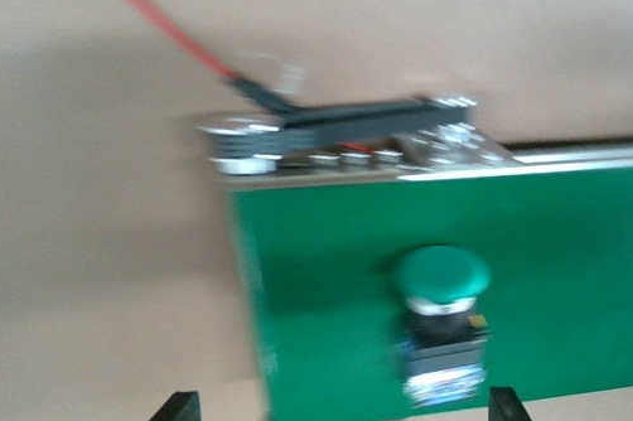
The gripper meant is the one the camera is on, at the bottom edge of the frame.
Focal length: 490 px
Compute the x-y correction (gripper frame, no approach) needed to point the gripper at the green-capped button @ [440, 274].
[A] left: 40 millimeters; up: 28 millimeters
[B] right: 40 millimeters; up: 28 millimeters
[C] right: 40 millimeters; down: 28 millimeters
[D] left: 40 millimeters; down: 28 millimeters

B

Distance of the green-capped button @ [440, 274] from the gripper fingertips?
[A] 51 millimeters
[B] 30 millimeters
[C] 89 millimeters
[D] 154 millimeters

C

